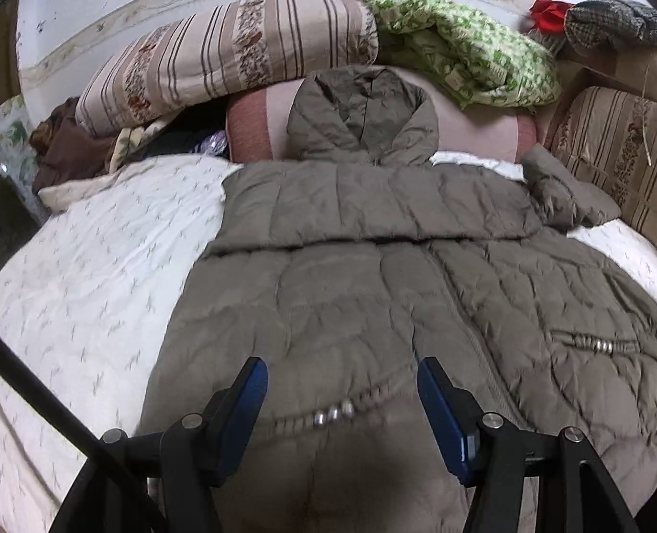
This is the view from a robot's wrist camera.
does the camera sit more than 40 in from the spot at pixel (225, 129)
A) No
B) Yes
A
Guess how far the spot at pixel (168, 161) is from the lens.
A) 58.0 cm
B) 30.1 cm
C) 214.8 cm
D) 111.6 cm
A
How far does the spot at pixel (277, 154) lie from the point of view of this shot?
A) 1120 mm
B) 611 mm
B
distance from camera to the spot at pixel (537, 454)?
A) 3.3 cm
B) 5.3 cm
B
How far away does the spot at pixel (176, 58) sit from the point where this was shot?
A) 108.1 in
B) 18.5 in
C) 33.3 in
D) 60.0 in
B
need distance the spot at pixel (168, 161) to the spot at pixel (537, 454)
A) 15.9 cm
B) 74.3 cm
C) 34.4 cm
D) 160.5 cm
B
